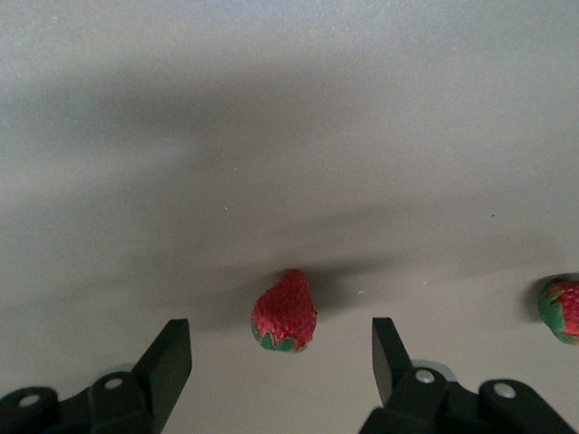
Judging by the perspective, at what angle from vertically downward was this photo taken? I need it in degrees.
Approx. 28°.
